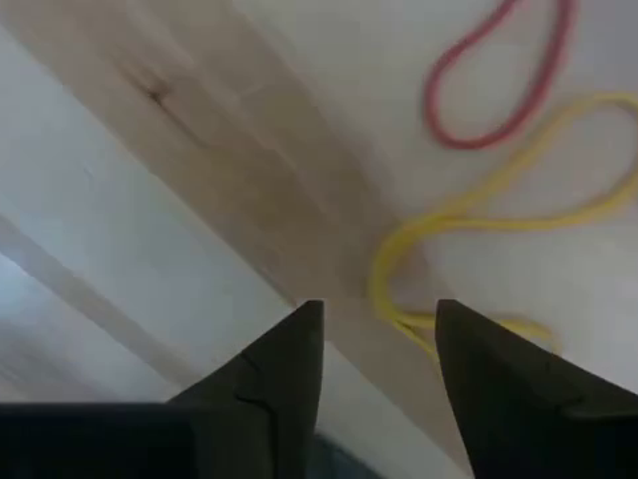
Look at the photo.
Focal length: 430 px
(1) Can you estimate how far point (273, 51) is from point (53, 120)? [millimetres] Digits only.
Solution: 52
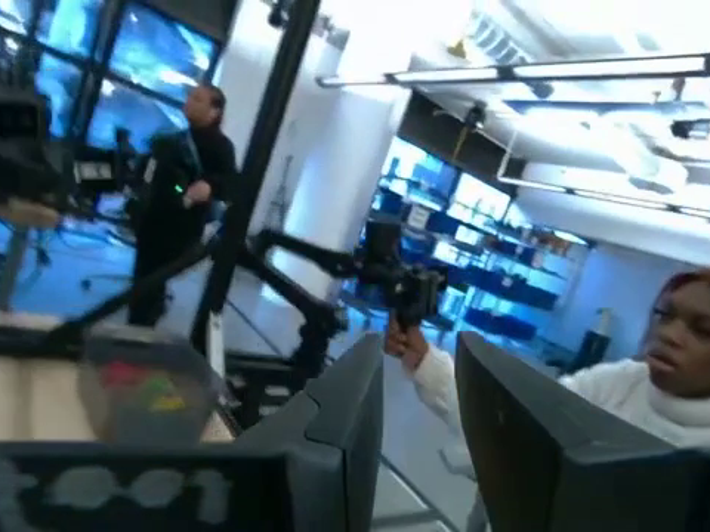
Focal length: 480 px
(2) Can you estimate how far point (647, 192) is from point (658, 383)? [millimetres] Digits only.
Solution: 4507
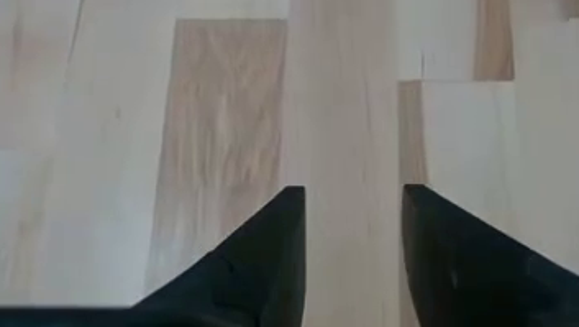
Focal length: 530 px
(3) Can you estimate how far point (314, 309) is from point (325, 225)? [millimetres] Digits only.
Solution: 29
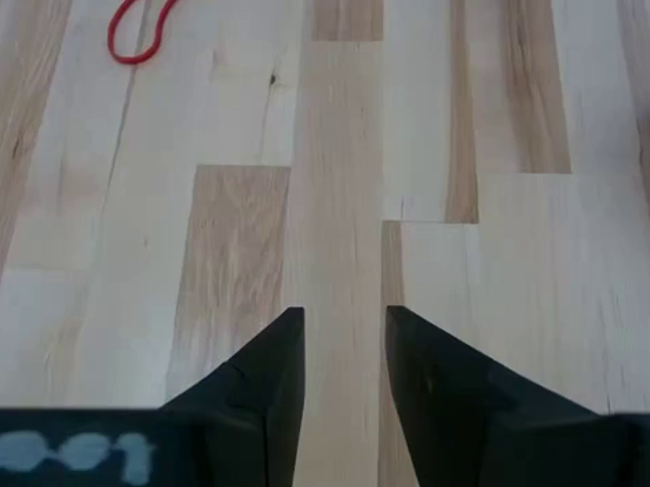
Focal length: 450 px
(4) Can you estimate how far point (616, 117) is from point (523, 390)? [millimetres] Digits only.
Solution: 204
